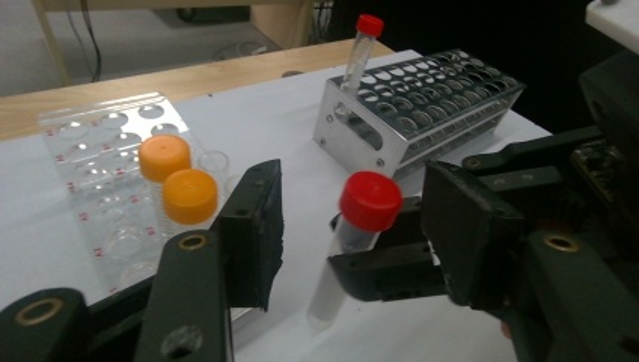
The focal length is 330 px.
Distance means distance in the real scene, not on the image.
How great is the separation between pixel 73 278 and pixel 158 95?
0.137 meters

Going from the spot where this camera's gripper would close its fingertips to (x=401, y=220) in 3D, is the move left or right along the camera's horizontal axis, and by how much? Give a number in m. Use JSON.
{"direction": "right", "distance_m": 0.025}

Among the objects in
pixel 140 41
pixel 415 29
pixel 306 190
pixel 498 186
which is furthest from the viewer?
pixel 140 41

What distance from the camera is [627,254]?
0.100m

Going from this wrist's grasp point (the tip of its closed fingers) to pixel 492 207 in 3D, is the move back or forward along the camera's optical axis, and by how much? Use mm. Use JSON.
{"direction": "back", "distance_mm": 42}

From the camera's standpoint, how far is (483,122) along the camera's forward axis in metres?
0.386

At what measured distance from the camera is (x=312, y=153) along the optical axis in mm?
343

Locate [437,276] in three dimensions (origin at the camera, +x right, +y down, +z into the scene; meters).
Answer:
(0.044, 0.036, 0.120)

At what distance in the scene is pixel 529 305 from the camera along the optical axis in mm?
67

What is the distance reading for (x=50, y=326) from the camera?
2.05 inches

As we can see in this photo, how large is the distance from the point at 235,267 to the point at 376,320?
181mm

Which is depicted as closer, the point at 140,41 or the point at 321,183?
the point at 321,183

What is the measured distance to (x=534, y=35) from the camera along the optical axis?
36.19 inches

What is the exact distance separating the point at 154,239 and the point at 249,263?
0.355ft

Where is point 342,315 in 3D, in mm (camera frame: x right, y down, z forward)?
(18, 95, 228)

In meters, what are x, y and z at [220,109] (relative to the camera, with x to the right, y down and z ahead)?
(-0.108, -0.079, 0.363)

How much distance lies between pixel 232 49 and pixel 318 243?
6.295 feet

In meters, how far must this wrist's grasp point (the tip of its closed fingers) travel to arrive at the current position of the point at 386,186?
0.015

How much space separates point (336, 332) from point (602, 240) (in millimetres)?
162

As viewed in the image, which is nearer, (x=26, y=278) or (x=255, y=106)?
(x=26, y=278)

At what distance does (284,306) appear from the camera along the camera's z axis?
0.224m

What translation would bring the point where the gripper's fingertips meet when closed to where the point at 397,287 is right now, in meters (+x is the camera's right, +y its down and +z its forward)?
(0.020, 0.035, 0.015)

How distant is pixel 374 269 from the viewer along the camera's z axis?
0.400 ft

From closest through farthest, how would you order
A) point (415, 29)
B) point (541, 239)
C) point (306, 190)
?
point (541, 239) → point (306, 190) → point (415, 29)

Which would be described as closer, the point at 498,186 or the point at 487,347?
the point at 498,186

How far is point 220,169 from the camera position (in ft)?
0.513

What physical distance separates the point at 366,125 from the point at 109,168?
211mm
